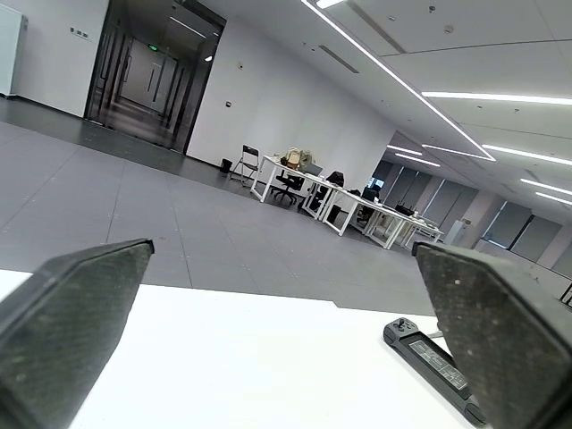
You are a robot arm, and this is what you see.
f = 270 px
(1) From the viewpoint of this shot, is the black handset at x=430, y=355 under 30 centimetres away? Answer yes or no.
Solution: No.
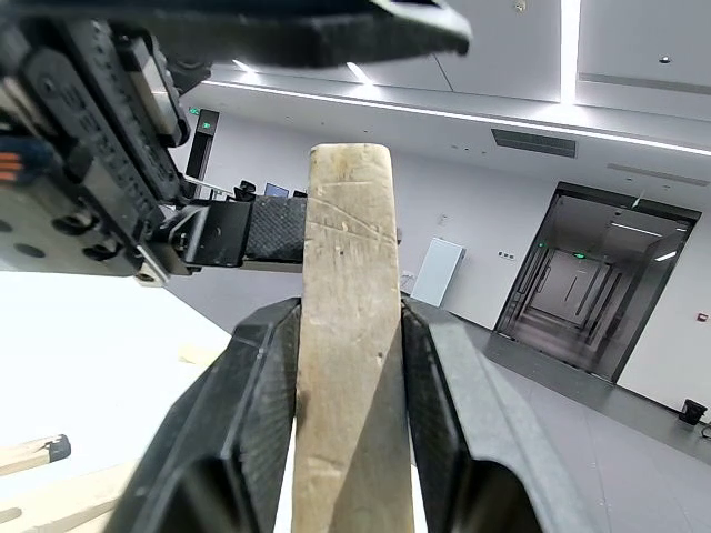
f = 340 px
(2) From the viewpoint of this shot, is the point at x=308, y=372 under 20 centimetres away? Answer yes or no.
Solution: Yes.
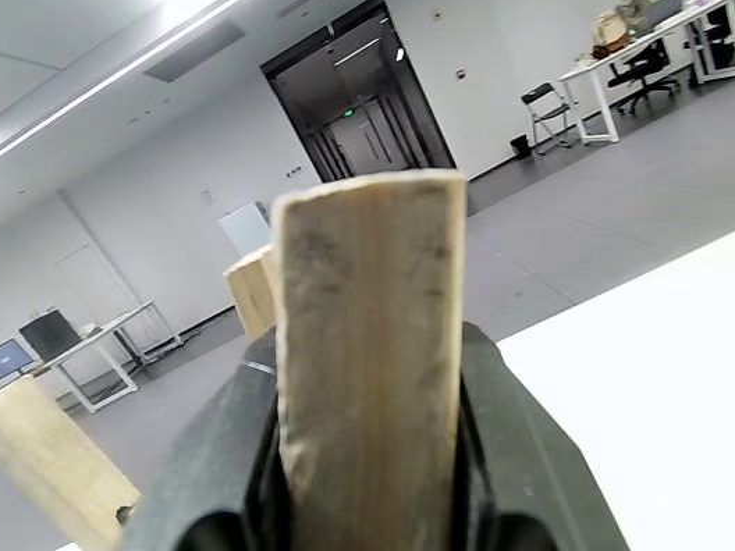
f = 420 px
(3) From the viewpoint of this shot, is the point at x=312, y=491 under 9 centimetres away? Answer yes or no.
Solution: Yes.
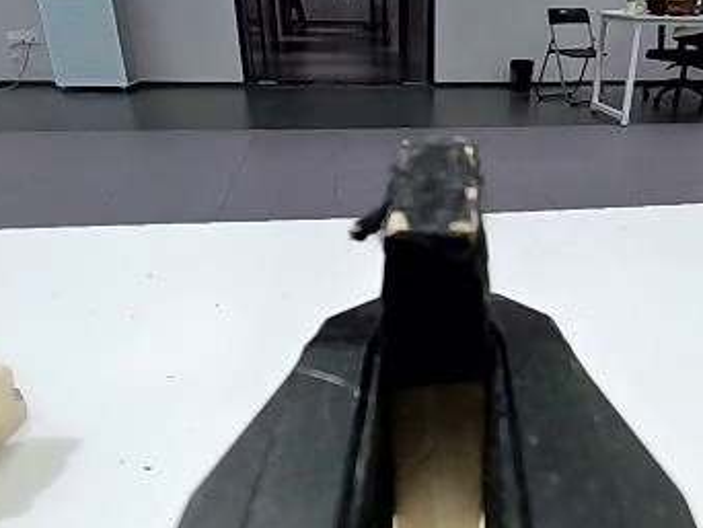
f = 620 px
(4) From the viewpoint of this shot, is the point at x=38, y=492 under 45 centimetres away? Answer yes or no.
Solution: Yes.
